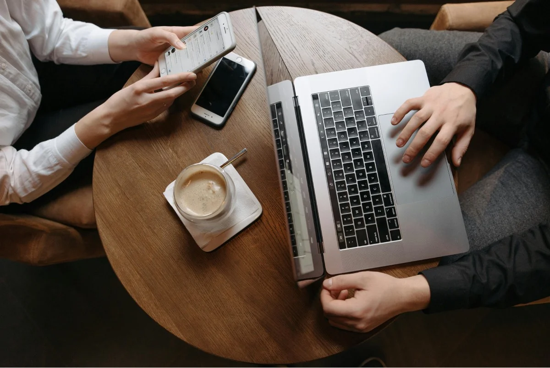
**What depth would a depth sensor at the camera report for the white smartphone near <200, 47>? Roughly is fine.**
about 643 mm

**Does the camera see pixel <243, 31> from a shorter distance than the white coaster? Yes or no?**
no

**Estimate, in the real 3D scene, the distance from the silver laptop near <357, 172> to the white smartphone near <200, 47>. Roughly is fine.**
about 321 mm

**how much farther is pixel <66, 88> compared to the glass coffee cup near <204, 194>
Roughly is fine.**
about 229 mm

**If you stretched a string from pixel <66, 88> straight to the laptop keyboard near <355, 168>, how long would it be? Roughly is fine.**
about 616 mm

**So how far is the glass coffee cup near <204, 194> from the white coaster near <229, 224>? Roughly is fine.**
about 64 mm

